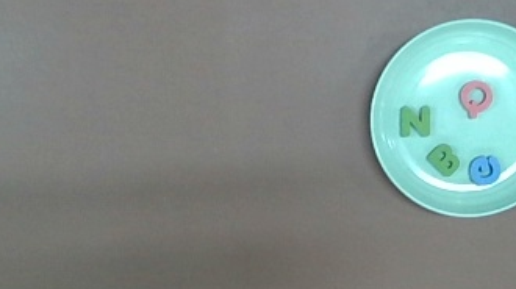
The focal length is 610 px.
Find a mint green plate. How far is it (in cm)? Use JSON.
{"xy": [473, 103], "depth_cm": 62.1}
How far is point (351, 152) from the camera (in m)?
0.638
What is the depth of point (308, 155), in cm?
64.1
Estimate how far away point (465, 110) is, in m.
0.623
